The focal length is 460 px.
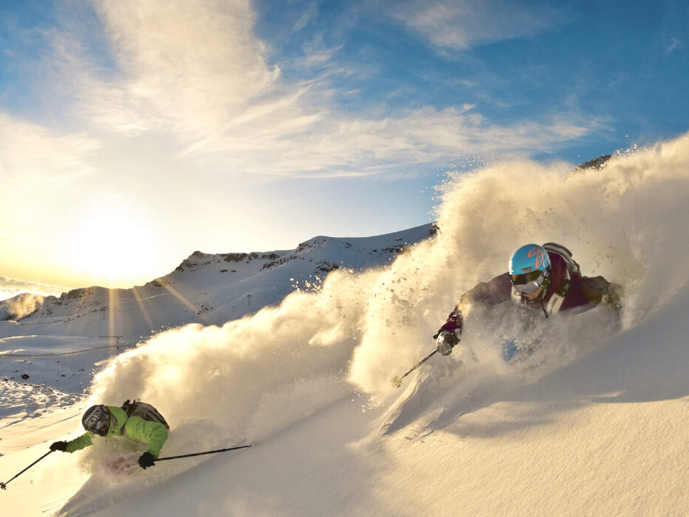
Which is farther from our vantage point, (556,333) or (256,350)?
(256,350)

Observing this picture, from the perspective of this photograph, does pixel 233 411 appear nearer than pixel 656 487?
No

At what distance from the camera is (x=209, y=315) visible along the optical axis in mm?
52617

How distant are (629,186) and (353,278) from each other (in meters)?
6.44

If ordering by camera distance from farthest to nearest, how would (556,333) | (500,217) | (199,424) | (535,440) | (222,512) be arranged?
(500,217), (199,424), (556,333), (222,512), (535,440)

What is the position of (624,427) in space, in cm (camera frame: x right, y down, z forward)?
(177, 109, 298)

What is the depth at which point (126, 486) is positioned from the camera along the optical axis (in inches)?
227

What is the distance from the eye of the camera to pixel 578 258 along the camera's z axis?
7.41 meters

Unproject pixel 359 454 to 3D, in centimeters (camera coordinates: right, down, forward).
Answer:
(14, 193, 440)

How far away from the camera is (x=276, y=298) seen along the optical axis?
2147 inches

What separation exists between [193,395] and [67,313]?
80.8 metres

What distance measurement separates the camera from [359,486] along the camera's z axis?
12.2 ft

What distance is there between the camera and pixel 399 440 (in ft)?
14.4

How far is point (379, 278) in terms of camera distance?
9.71 meters

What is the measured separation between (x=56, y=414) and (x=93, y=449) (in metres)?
10.3

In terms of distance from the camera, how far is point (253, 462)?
5424 mm

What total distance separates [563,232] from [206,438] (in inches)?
240

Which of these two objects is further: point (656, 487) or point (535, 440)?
point (535, 440)

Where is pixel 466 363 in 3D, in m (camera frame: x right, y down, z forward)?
(1.46, 1.30, 5.61)

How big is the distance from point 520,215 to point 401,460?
499cm

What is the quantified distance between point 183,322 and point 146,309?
38.3 feet

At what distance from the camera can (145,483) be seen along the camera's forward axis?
584 cm

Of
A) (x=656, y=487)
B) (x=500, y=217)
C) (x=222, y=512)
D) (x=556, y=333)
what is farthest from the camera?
(x=500, y=217)
